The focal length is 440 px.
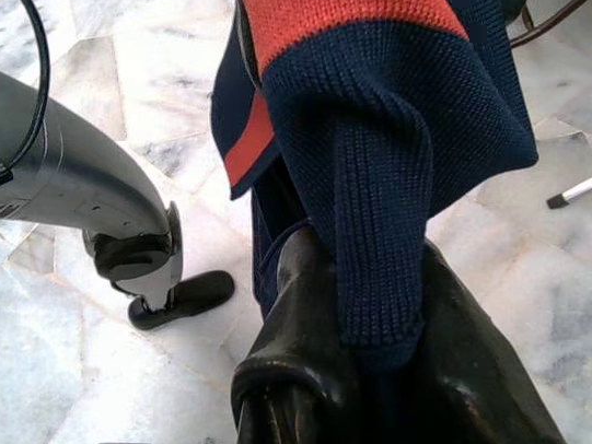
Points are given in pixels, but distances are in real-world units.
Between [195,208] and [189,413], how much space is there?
0.383m

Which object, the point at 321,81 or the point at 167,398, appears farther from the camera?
the point at 167,398

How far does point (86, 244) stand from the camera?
1.457 ft

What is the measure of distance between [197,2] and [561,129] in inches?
36.54

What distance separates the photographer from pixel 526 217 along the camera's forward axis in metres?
0.884

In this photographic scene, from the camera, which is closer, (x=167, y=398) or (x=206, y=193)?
(x=167, y=398)

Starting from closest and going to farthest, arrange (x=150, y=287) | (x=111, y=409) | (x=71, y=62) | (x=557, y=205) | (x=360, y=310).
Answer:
(x=360, y=310) → (x=150, y=287) → (x=111, y=409) → (x=557, y=205) → (x=71, y=62)

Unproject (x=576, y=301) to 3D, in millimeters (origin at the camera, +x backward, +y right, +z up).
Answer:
(-809, 529, -150)

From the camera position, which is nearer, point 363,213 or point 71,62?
point 363,213

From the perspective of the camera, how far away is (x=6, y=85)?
0.269m

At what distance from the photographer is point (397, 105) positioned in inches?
2.36

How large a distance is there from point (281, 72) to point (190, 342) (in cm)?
75.7

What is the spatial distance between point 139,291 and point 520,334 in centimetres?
65.7

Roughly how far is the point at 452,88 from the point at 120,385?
79.7cm

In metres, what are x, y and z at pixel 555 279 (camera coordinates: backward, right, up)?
(-0.827, 0.499, -0.110)

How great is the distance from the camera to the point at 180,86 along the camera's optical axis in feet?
3.347

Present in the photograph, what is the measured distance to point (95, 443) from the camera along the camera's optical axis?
0.702 metres

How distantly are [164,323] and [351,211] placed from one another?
2.529ft

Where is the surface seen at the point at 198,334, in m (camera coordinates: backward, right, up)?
(-0.773, -0.169, -0.196)

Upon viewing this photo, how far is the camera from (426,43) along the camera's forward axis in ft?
0.209

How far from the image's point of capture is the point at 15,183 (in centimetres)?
27.6

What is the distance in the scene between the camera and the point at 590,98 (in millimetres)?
1007

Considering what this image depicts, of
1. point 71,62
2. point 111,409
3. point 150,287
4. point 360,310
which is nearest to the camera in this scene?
point 360,310
